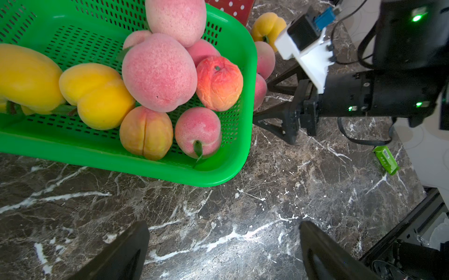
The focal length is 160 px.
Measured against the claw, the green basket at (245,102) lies right.
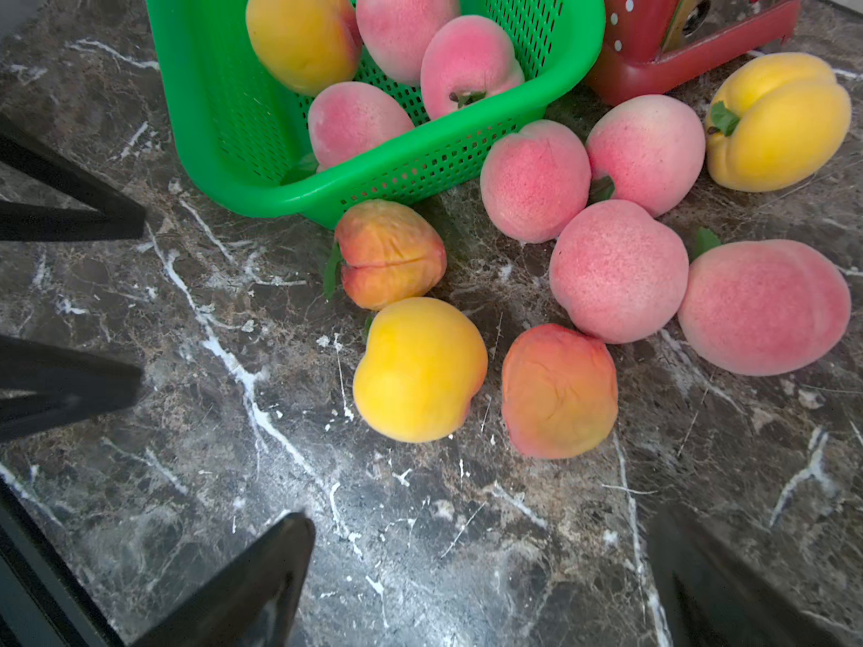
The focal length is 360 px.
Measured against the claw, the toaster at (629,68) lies right.
